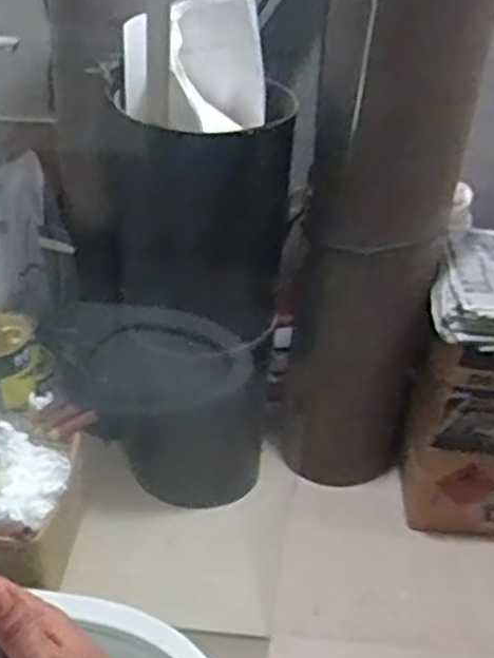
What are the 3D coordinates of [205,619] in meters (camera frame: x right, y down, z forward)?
(-0.090, 0.633, 1.612)

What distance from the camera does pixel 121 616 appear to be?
111.5cm

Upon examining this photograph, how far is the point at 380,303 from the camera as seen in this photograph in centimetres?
171.1

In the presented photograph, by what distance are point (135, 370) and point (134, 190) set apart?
410 mm

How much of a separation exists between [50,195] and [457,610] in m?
1.33

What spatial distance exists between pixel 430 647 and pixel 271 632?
1.130 ft

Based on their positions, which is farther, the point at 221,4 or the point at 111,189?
the point at 111,189

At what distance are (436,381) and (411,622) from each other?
52.5 cm

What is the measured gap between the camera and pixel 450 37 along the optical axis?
148.4cm

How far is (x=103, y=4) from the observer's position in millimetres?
1497

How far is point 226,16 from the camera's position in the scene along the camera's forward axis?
146.0 centimetres

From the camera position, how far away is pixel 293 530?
1.79 meters

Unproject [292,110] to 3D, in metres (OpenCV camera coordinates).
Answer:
(0.079, -0.396, 1.504)

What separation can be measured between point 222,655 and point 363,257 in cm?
88.5

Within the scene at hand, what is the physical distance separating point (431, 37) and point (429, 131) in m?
0.18

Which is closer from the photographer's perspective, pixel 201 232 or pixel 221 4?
pixel 221 4

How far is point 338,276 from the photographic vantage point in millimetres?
1753

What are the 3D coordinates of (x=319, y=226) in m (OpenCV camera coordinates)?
(0.147, -0.209, 1.699)

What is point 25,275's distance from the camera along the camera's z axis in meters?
1.88

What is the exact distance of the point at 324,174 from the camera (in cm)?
165.4
